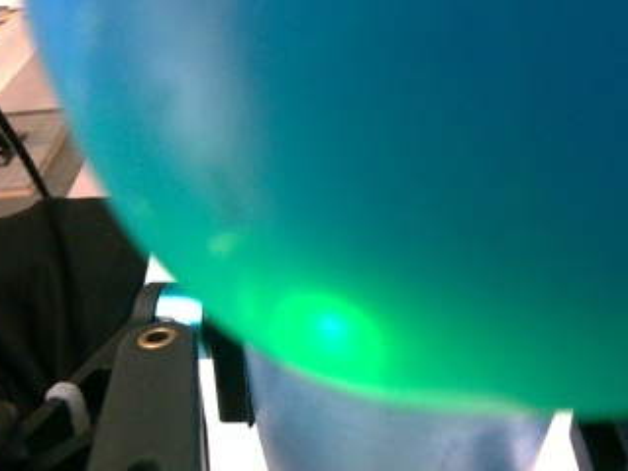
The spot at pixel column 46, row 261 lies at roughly 0.332 m from the camera.
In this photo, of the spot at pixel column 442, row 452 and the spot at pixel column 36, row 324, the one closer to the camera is the spot at pixel column 442, row 452.
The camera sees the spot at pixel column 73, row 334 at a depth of 0.319 m.
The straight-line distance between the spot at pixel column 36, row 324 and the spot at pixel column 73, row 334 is 0.026 m.
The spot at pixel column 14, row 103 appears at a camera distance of 1.452 m.
